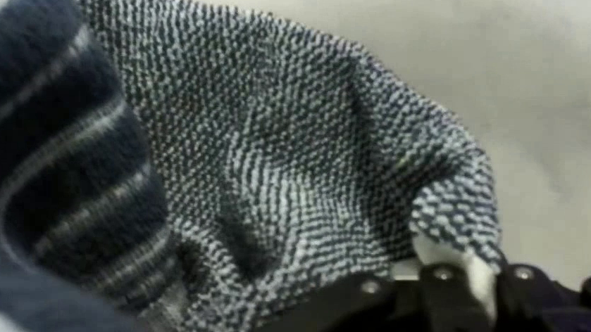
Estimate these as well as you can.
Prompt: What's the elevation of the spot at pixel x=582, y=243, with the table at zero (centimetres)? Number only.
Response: 0.0

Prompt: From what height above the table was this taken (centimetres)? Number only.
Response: 20.9

